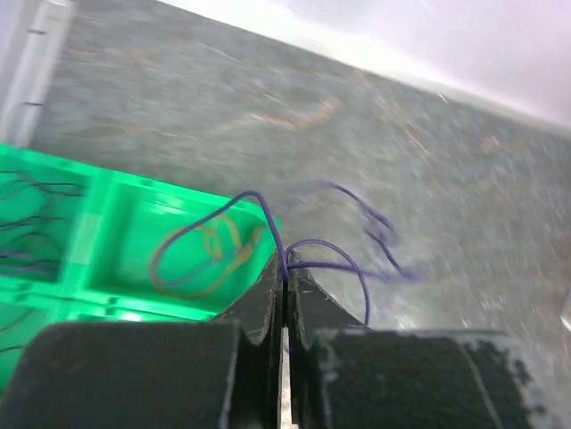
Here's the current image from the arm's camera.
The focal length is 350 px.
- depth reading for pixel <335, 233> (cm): 46
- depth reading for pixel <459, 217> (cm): 51
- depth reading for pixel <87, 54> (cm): 41
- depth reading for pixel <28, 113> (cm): 39
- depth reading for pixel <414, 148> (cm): 51
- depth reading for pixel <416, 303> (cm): 47
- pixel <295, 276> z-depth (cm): 11
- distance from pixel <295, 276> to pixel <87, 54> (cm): 44
